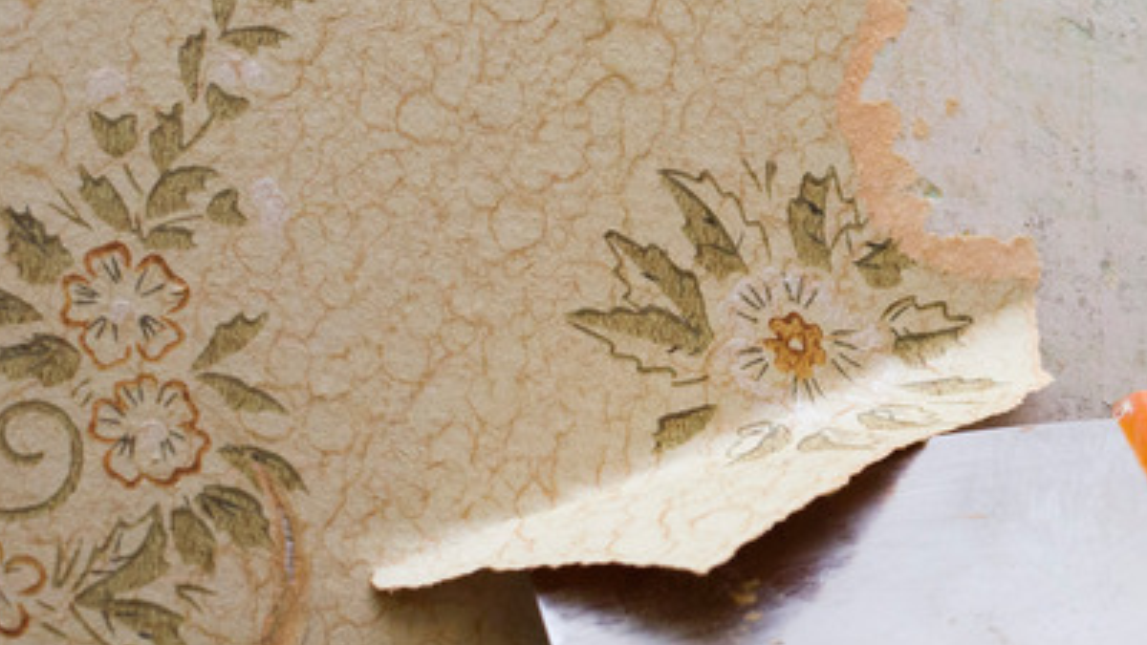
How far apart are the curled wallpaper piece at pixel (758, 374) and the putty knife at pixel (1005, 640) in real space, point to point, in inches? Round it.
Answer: 4 in.
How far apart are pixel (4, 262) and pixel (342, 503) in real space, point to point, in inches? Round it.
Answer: 3 in.
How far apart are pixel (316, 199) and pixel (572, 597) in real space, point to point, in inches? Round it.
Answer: 4 in.
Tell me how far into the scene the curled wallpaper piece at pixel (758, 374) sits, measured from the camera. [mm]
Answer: 503 mm.
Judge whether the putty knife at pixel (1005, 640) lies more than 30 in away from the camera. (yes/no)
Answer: No.
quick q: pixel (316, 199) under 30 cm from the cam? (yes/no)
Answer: No.
